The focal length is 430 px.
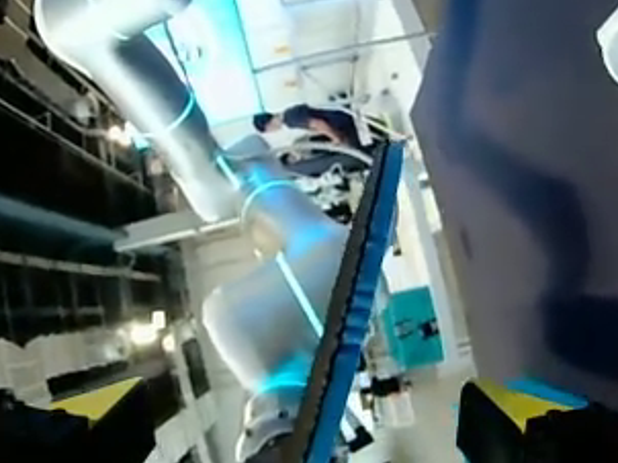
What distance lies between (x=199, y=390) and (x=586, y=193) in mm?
7389

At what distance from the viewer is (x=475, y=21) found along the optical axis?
1.794 ft

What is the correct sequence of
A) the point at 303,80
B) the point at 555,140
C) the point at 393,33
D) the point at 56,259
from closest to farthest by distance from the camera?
the point at 555,140, the point at 393,33, the point at 303,80, the point at 56,259

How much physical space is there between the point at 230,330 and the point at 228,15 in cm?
169.9

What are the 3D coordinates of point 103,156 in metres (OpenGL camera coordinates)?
(-3.227, 1.161, -6.191)

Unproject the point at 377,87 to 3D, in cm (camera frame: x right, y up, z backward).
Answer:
(66.2, 138.7, -397.7)

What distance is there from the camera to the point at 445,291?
1.492 metres

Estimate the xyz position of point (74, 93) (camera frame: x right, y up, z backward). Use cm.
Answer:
(-328.2, 192.0, -521.1)

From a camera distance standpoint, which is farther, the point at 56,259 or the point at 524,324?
the point at 56,259

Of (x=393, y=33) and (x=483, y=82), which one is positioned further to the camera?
(x=393, y=33)

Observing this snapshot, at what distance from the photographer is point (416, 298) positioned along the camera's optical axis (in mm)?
1547

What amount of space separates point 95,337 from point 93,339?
0.046 metres

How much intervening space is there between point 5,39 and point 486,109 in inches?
207.21

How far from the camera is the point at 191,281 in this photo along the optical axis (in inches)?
276.15

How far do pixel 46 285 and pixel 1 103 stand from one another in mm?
2313

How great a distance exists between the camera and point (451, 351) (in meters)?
1.458

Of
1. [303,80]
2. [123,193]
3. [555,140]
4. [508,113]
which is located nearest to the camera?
[555,140]

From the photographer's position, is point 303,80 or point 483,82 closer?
point 483,82

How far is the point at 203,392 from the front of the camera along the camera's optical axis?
6936mm

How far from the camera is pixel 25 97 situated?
439.6 centimetres

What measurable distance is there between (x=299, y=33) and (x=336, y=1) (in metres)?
0.487

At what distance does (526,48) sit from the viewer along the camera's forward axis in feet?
1.433

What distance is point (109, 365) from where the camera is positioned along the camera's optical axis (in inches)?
230.25
